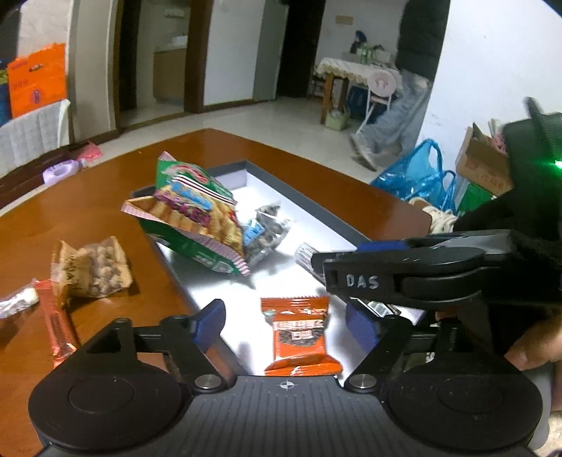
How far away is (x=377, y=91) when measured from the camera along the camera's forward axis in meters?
2.215

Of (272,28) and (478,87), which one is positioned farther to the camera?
(272,28)

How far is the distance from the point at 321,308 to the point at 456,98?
4.030 feet

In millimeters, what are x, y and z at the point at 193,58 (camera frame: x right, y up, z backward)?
(-1065, 2064, -2292)

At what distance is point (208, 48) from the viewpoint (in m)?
2.233

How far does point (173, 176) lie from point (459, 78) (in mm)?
1265

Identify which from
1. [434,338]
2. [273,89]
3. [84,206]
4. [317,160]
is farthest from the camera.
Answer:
[273,89]

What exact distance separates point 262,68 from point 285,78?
125.6cm

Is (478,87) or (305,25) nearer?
(478,87)

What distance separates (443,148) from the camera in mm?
1044

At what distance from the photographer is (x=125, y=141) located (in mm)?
1825

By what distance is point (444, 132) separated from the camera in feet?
3.298

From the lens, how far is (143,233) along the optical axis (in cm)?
28.3

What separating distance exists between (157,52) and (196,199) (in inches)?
158.97

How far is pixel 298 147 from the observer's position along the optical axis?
2.079 metres

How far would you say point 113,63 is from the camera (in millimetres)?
1471

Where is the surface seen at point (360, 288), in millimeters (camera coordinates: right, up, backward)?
(41, -26, -144)
